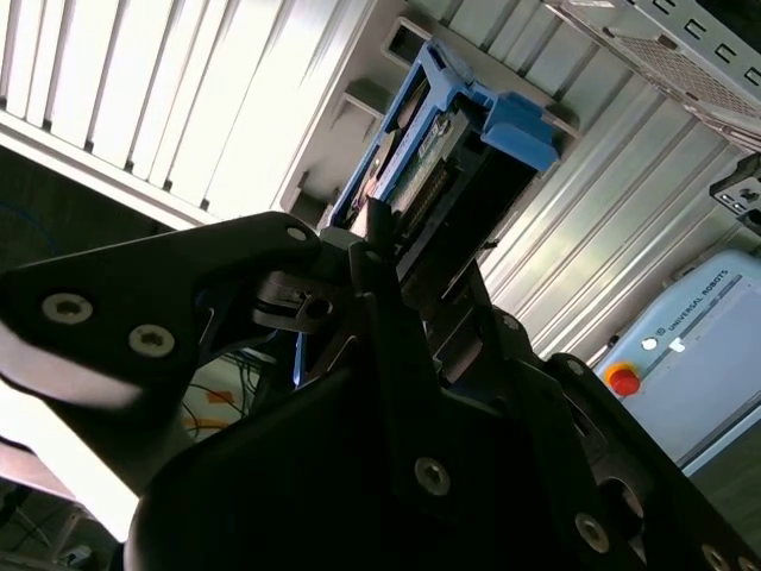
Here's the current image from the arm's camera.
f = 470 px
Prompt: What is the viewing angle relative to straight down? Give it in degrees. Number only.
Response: 32

